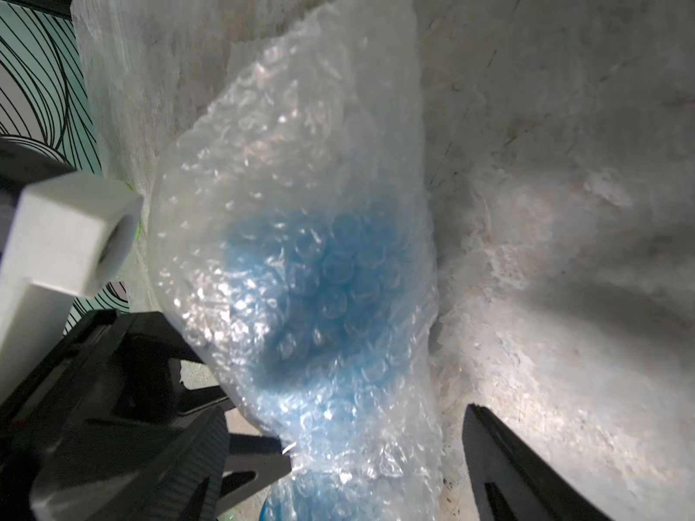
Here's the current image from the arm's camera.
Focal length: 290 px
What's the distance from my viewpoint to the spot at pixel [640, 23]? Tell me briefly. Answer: Looking through the camera, the spot at pixel [640, 23] is about 3.5 in away.
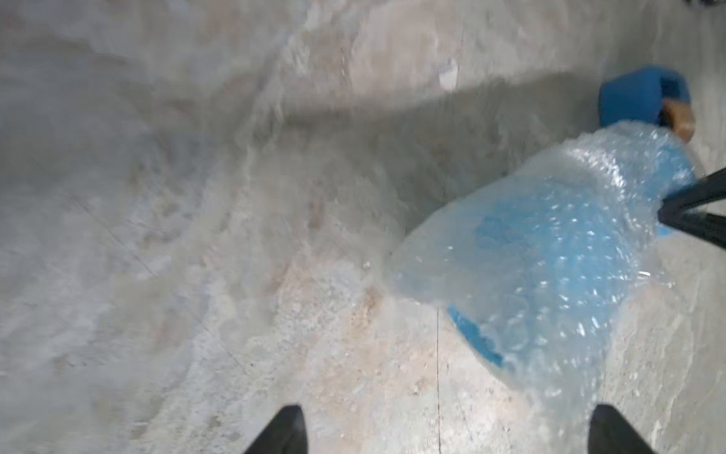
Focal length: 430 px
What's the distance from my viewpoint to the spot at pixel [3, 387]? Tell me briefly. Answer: Looking through the camera, the spot at pixel [3, 387] is about 10.0 in away.
